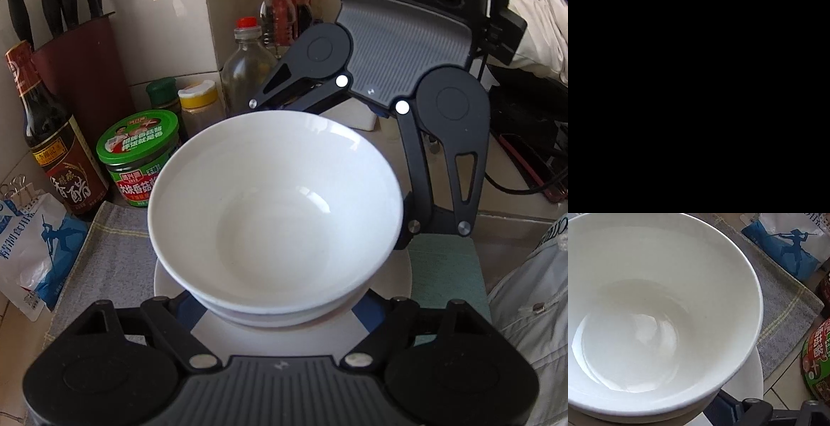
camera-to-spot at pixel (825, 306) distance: 312 millimetres
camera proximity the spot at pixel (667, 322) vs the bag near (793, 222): The spot at pixel (667, 322)
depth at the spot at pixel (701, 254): 137 millimetres
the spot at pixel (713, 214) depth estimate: 356 millimetres
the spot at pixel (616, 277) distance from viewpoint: 144 millimetres
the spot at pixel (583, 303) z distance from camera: 134 millimetres
